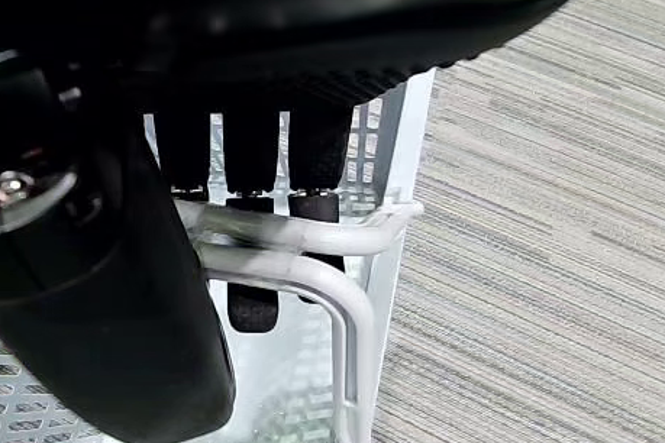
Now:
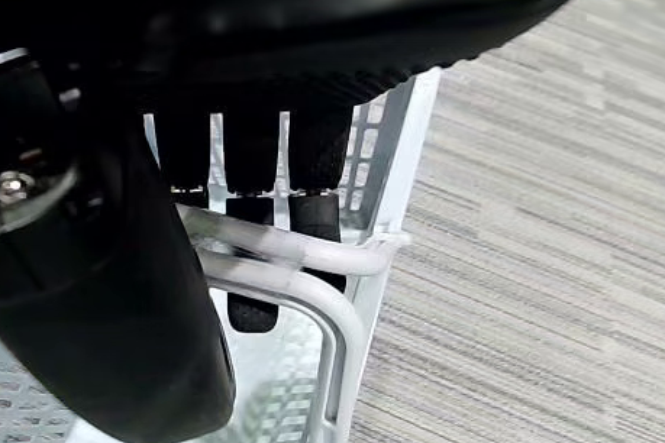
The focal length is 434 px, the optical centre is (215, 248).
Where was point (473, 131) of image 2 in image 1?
[542, 147]
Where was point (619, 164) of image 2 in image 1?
out of view
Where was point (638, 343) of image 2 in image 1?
out of view
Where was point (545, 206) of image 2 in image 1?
[621, 230]
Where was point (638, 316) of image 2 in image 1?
out of view
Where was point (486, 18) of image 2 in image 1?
on the gripper
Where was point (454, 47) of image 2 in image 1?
on the gripper
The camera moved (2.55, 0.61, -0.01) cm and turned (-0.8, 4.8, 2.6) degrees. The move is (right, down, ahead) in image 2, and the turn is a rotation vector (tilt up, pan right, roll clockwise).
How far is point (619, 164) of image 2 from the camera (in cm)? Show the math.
Match in image 1: out of view, so can't triangulate
Estimated depth ≈ 92.9 cm
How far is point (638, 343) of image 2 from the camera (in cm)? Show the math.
Match in image 1: out of view, so can't triangulate
Estimated depth ≈ 72.1 cm
